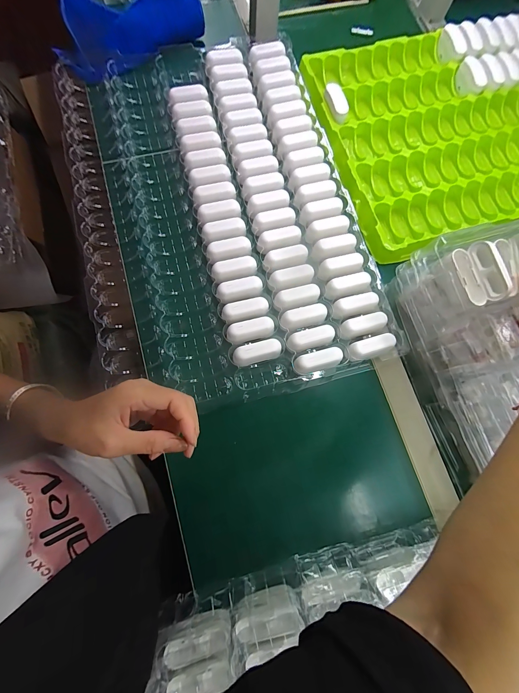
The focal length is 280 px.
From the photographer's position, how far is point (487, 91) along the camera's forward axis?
478 mm

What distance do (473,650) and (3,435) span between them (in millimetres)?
444

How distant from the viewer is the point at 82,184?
0.407 meters

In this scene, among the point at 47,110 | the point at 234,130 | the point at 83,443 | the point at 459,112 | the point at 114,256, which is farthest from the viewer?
the point at 47,110

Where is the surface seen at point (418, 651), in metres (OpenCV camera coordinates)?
(0.093, 0.179, 0.158)

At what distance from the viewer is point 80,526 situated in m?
0.250

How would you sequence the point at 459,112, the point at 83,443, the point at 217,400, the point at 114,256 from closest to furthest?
the point at 83,443
the point at 217,400
the point at 114,256
the point at 459,112

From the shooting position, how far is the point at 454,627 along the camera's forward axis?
6.25 inches

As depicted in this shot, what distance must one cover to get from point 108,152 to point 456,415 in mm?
634

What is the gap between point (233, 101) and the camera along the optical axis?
451 mm

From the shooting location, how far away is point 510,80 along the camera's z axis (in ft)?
1.566

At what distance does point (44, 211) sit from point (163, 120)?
2.554 ft

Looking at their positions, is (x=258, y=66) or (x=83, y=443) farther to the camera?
(x=258, y=66)

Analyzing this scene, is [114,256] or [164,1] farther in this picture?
[164,1]

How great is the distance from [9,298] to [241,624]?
101.8cm

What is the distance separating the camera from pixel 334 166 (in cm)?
43.2

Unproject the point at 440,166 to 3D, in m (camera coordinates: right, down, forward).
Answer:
(0.297, -0.295, 0.464)

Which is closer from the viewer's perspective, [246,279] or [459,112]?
[246,279]

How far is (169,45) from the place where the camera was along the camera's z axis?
465mm

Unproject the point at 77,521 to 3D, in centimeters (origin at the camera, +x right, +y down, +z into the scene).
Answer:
(-17.1, 16.4, 25.4)

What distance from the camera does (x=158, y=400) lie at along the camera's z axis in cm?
24.2

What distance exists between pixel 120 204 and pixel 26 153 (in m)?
0.938

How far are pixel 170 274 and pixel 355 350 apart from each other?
277 millimetres
